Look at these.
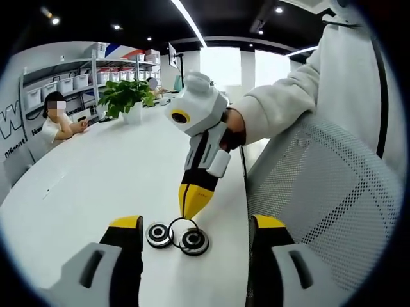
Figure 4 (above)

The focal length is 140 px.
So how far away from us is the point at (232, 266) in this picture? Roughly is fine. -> 138mm, roughly.
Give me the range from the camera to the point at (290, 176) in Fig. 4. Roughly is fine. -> Depth: 191mm.
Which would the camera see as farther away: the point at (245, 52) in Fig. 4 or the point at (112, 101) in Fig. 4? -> The point at (245, 52) in Fig. 4 is further away.
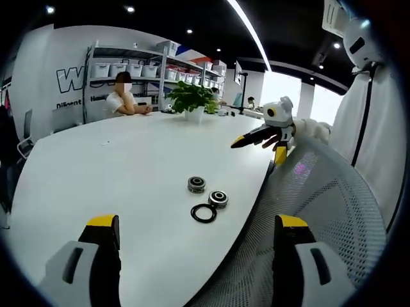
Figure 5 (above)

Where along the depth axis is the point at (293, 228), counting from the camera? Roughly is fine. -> I'd say 72mm.
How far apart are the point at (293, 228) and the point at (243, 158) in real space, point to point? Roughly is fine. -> Around 446mm.
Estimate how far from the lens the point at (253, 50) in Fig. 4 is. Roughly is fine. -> About 4019mm from the camera.
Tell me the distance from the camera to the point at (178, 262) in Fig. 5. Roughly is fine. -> About 150mm.
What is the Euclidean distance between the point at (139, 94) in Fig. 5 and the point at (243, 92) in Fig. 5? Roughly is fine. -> Looks like 2226mm.
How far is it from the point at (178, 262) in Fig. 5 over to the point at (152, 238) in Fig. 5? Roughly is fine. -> It comes to 59mm.
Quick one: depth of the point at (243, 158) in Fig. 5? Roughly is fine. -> Depth: 506mm.
